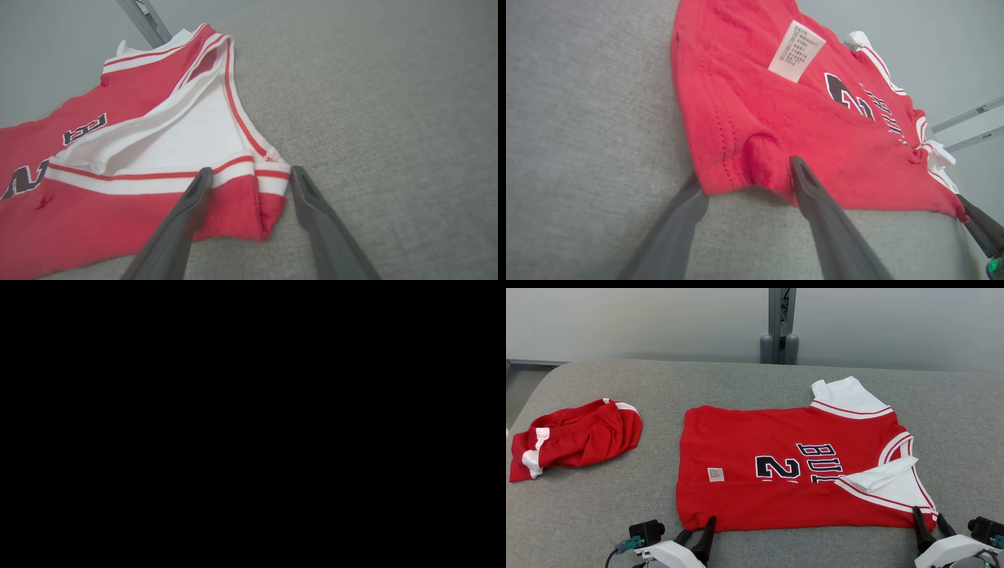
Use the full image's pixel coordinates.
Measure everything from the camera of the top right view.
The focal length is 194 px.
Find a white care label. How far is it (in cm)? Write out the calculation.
Pixel: (796, 51)
Endpoints: (780, 75), (809, 30)
Size in pixels = √((809 - 780)² + (75 - 30)²) = 54 px
Physical size ≈ 3.0 cm
Depth = focal length × physical size / size in pixels = 194 × 3.0 / 54 = 10.8 cm
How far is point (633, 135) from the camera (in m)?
0.081
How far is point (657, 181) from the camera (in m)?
0.080
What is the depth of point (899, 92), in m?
0.335
